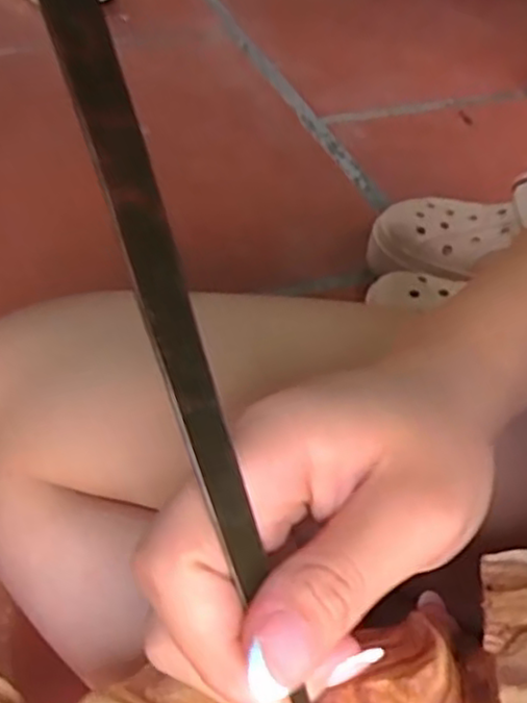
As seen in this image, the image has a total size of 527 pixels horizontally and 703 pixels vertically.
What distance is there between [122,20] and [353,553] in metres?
0.93

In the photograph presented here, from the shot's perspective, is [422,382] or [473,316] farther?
[473,316]

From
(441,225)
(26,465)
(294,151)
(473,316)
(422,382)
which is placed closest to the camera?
(422,382)

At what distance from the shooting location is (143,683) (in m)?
0.20

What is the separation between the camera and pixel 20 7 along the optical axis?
3.189 feet

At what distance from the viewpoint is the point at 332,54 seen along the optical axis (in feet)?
3.07

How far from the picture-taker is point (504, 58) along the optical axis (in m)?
0.98

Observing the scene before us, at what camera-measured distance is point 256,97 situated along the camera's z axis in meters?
0.86

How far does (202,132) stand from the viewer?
30.41 inches

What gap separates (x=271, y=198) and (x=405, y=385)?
0.51 meters

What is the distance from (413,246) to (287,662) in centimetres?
44.6

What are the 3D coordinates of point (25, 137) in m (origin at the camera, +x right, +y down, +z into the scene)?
(-0.245, -0.218, 0.765)

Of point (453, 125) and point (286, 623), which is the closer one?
point (286, 623)

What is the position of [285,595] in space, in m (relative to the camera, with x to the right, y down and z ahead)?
(0.005, 0.052, 0.151)

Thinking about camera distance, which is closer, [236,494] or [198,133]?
[236,494]

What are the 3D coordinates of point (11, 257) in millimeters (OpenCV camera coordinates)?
(-214, -79, 623)

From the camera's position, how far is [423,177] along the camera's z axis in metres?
0.71

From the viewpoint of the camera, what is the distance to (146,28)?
0.94m

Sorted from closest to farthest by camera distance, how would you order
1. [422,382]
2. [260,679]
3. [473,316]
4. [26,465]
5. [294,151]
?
[260,679] → [422,382] → [473,316] → [26,465] → [294,151]

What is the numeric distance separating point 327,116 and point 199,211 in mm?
257

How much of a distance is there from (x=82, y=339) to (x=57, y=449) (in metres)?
0.05

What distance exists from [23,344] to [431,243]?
34.1 cm

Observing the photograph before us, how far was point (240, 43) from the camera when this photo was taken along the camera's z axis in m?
1.00
